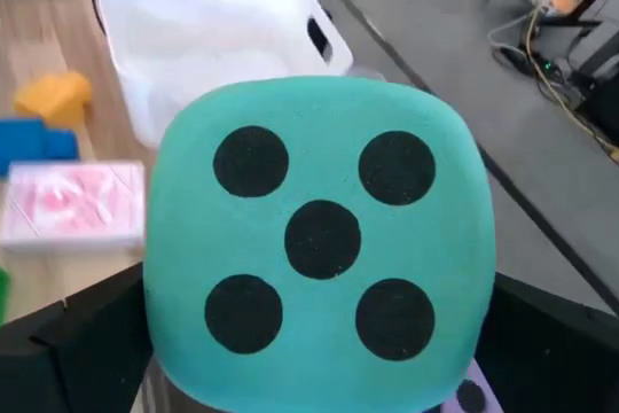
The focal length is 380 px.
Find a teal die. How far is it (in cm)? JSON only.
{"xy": [318, 243], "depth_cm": 7.8}
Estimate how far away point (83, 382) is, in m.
0.067
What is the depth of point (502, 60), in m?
2.319
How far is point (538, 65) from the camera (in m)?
2.303
